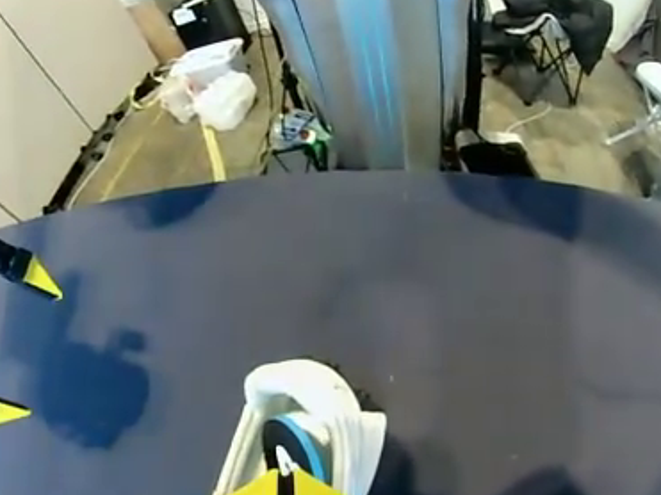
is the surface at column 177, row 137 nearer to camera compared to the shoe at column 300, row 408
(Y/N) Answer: N.
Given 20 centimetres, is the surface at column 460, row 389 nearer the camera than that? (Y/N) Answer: N.
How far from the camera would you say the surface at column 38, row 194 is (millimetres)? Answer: The camera is 1768 millimetres from the surface at column 38, row 194.
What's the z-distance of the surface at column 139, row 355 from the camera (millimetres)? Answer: Close to 335 millimetres.
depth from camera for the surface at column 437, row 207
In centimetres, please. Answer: I'd estimate 37.0 centimetres.
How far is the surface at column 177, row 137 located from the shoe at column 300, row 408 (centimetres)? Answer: About 208.4 centimetres, straight-line.
